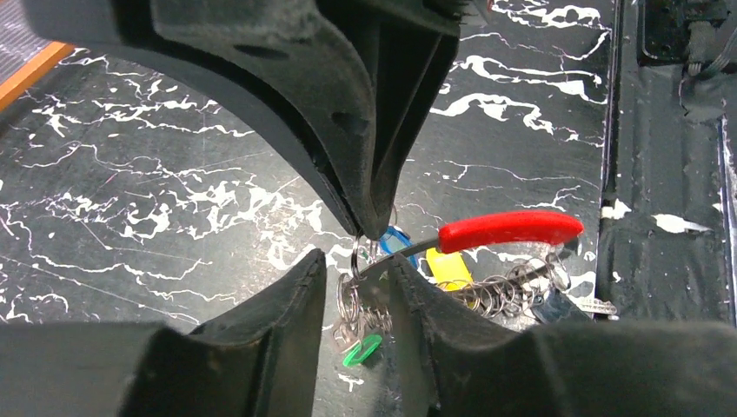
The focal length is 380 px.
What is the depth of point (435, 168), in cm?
27.9
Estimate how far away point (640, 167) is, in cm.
25.7
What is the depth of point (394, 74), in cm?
10.7
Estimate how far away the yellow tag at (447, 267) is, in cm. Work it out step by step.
Actual size ~ 2.2 cm
Edge pixels: (433, 274), (463, 260)
Size in the image = sqrt((463 - 433)**2 + (274 - 260)**2) = 33 px
Depth = focal length * actual size / size in the image = 380 * 2.2 / 33 = 25.3 cm
